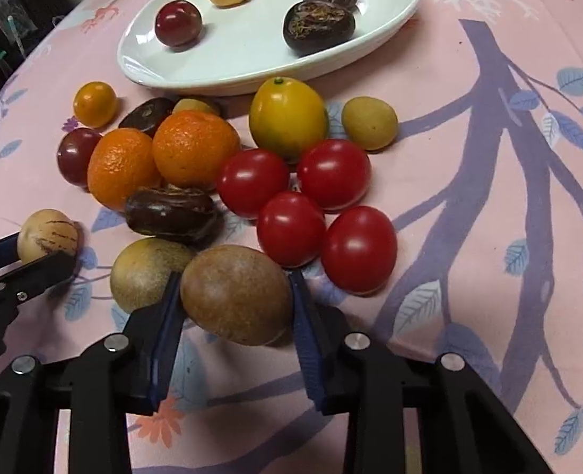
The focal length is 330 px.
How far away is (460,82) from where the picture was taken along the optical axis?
0.524 feet

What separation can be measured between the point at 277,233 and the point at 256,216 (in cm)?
2.2

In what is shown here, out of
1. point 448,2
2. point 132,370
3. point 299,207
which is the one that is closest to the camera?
point 132,370

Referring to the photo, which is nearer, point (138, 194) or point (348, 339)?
point (348, 339)

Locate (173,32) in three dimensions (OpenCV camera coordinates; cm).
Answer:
(-8.8, -16.0, 20.7)

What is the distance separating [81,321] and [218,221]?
9.6cm

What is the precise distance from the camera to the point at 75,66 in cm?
28.9

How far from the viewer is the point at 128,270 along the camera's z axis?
0.124 m

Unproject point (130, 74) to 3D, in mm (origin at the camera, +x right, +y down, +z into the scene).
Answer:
(-107, -110, 182)

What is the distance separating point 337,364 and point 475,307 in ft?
0.239

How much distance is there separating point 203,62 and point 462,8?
0.708ft

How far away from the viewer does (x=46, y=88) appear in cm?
28.5

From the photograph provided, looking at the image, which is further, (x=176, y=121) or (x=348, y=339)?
(x=176, y=121)

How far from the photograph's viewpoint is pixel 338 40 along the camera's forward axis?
0.169m

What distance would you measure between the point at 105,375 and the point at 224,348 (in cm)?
7.4

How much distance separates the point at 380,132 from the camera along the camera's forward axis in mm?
142

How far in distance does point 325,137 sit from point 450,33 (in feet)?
0.458

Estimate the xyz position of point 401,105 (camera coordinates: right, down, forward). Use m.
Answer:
(0.063, -0.070, 0.163)

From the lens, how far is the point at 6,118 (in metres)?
0.286

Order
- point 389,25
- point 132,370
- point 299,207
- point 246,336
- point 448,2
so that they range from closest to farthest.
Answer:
point 132,370
point 246,336
point 299,207
point 389,25
point 448,2

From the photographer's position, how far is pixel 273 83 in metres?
0.136

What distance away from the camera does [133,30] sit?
0.739 feet

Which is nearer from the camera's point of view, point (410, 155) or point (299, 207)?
point (299, 207)
